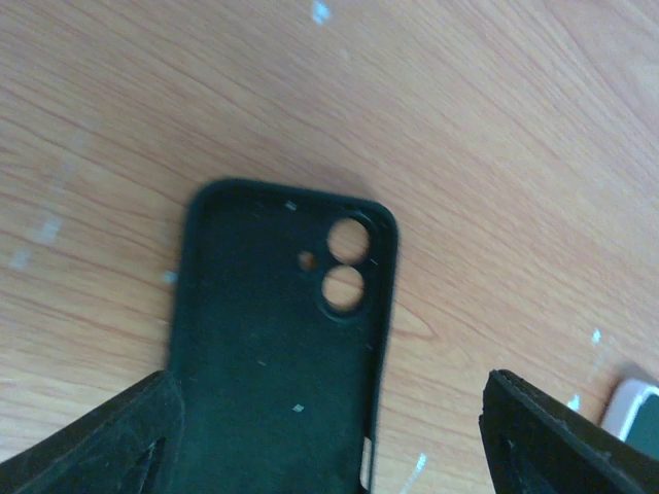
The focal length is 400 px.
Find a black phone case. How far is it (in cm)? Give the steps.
Location: (278, 369)
Edges: (172, 332), (383, 356)
Apparent span = sqrt((383 - 172)^2 + (356 - 332)^2) = 212 px
True span ≈ 7.9 cm
Depth = focal length * true span / apparent span = 400 * 7.9 / 212 = 14.9 cm
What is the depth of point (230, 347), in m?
0.14
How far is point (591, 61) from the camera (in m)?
0.20
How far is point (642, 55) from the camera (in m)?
0.21
